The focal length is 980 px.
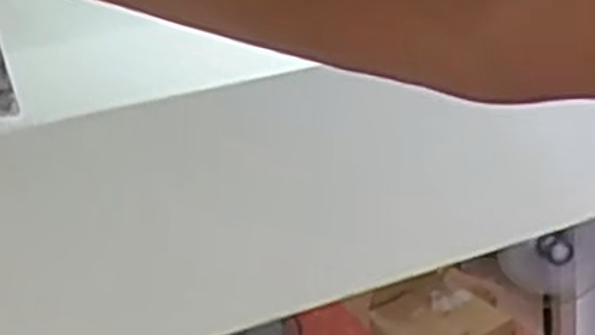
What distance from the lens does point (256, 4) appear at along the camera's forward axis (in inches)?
13.81

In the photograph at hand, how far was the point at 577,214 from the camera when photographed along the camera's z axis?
27.68 inches

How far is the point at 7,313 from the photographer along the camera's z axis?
0.57 meters

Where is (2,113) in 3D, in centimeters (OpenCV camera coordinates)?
(-16.2, -3.0, 53.4)

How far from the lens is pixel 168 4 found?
38.3 centimetres

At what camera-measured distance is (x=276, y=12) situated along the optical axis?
34.8 cm

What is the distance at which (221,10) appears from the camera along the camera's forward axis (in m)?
0.36

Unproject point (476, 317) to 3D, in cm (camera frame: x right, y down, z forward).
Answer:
(45.6, 37.9, 251.7)

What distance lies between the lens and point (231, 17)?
36.6 centimetres

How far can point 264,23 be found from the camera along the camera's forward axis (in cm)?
35.8

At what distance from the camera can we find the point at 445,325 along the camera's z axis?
96.38 inches

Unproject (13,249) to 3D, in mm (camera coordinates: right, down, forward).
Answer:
(-162, 46, 559)
